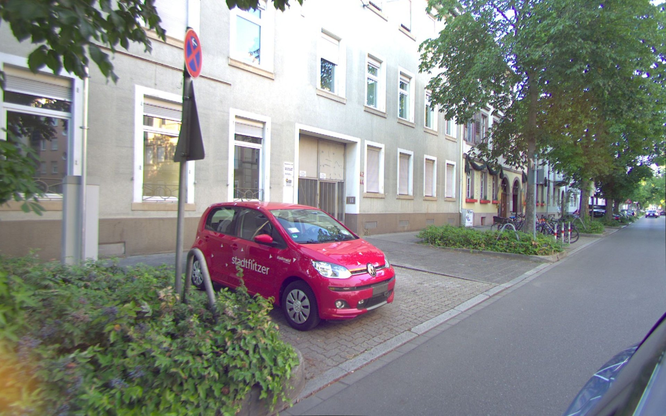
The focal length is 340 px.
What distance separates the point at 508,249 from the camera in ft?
34.1

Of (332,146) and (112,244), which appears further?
(332,146)

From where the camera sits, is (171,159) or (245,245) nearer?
(245,245)

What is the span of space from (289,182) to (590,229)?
18433 mm

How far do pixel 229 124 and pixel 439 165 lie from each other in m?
12.7

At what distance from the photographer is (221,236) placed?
5326mm

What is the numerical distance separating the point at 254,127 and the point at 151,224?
4063 millimetres

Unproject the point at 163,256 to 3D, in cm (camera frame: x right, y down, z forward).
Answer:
(-384, 116, 800)

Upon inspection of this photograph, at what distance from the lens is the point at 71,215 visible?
4935 mm

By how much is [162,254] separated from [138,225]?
85 centimetres

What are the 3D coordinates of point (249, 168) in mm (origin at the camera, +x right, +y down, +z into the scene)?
(-2897, -1247, 12625)

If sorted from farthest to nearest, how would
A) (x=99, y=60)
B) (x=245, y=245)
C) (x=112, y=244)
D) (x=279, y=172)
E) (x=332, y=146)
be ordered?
(x=332, y=146)
(x=279, y=172)
(x=112, y=244)
(x=245, y=245)
(x=99, y=60)

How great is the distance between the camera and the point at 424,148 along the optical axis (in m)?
17.7

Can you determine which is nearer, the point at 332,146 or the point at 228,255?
the point at 228,255

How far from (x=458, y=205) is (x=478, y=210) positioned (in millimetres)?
3260

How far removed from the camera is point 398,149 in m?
15.9

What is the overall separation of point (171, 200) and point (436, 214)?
45.8 ft

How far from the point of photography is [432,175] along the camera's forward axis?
18.6 m

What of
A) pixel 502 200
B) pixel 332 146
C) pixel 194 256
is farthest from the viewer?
pixel 502 200

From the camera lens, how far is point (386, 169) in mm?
15210

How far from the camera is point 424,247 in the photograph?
1140cm

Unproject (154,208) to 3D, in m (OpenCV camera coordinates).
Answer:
(-4.20, 0.10, 8.28)

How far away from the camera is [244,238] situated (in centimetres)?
496
